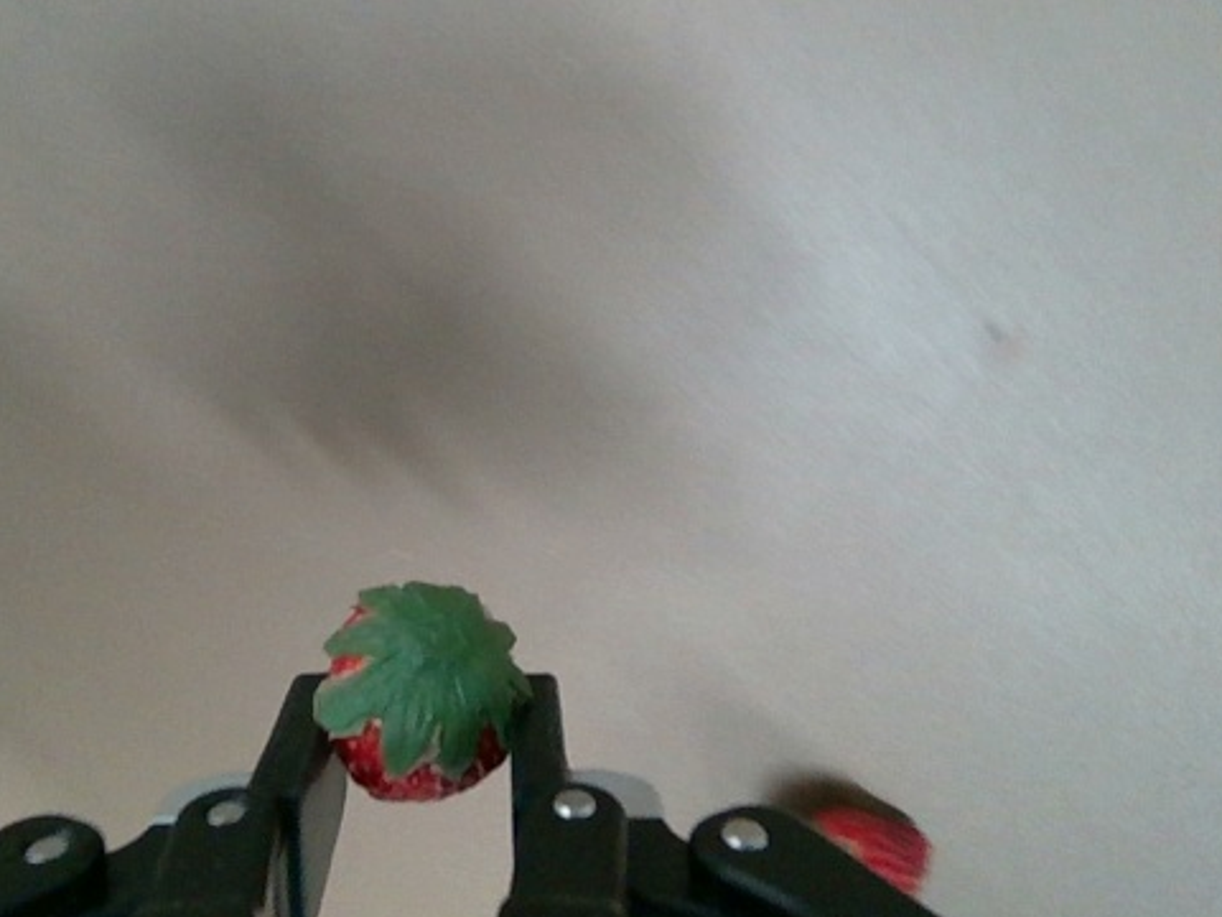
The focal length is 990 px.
<question>How wide does the strawberry at (418, 696) measure (metres)? Answer in JSON.</question>
<answer>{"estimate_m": 0.031}</answer>
